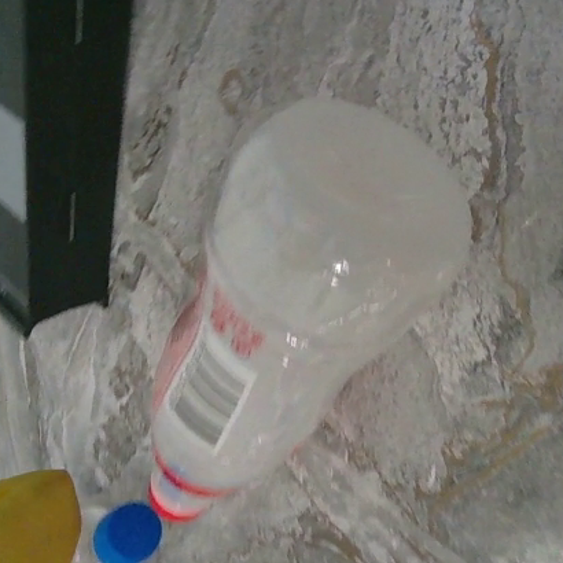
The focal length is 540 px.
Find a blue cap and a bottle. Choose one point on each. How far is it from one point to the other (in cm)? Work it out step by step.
Blue cap: pixel (127, 541), depth ≈ 26.2 cm
Bottle: pixel (337, 236), depth ≈ 9.6 cm
Offset across the image ≈ 16.5 cm
Depth offset = 26.2 − 9.6 = 16.6 cm
Distance = √(offset across the image² + depth offset²) = √(16.5² + 16.6²) = 23.4 cm
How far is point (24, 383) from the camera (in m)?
0.363
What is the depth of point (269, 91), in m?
0.169
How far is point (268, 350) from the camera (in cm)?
11.7
